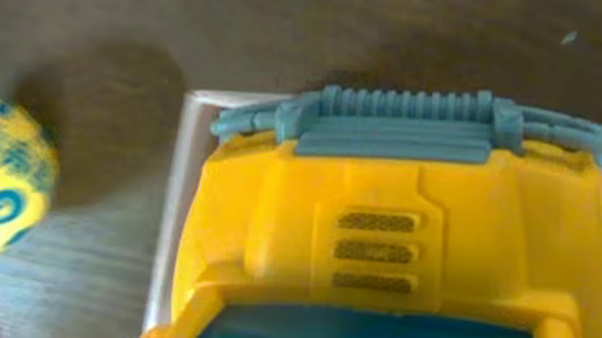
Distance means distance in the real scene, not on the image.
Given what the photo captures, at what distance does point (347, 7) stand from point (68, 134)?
0.135m

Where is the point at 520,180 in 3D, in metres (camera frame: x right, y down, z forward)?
(0.026, 0.001, 0.062)

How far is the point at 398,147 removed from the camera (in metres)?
0.065

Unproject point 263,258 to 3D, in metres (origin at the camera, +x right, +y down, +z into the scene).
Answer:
(-0.004, 0.010, 0.064)

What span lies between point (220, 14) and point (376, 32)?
6.7 centimetres

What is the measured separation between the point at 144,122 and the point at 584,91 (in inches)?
7.33

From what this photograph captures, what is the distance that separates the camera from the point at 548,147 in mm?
66

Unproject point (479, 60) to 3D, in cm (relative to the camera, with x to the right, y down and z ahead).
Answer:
(7.3, -4.4, 20.9)

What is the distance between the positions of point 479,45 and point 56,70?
18.2cm

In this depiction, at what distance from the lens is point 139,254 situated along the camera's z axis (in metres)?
0.251

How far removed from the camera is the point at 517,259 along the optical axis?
59 millimetres

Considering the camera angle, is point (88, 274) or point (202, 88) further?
point (88, 274)

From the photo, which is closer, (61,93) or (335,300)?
(335,300)

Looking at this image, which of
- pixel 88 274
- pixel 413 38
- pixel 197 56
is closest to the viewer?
pixel 413 38

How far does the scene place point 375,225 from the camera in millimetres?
61

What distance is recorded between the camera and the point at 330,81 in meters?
0.224

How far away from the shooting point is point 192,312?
0.064 meters

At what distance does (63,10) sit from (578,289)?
0.795 feet

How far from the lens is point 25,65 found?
251 mm

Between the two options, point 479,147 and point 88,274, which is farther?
point 88,274

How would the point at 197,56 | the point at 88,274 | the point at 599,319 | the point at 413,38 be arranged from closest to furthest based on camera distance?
the point at 599,319, the point at 413,38, the point at 197,56, the point at 88,274

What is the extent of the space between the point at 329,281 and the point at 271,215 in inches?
0.41

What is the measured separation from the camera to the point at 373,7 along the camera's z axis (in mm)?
216
